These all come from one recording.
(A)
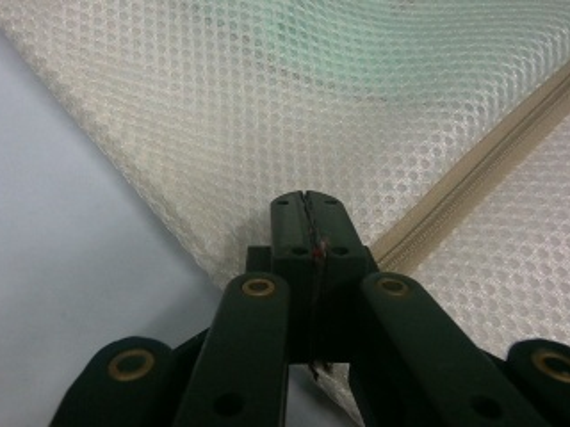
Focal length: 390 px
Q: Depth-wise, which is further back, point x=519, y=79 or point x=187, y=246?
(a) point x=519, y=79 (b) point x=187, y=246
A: (a)
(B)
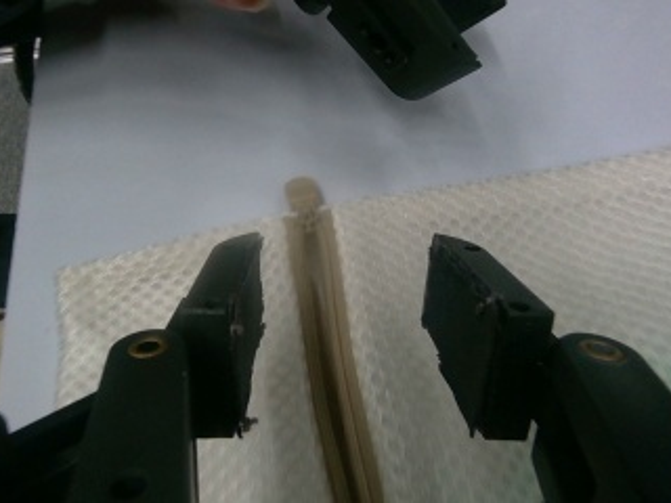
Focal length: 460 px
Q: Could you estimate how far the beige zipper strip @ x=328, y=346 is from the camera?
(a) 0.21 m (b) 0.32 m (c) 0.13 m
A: (c)
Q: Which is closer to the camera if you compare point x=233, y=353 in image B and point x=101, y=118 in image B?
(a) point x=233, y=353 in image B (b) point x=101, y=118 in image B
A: (a)
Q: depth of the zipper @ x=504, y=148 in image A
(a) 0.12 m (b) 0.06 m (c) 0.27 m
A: (a)
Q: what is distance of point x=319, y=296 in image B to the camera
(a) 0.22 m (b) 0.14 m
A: (b)
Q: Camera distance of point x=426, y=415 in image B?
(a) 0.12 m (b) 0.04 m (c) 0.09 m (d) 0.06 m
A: (a)
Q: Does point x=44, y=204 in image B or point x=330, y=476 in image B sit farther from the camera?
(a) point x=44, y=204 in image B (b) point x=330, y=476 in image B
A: (a)
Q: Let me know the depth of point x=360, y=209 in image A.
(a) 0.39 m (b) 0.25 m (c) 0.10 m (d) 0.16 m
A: (c)
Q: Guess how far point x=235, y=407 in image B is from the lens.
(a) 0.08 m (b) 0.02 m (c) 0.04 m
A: (a)
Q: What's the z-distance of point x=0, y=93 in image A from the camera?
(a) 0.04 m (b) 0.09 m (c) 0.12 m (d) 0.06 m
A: (c)
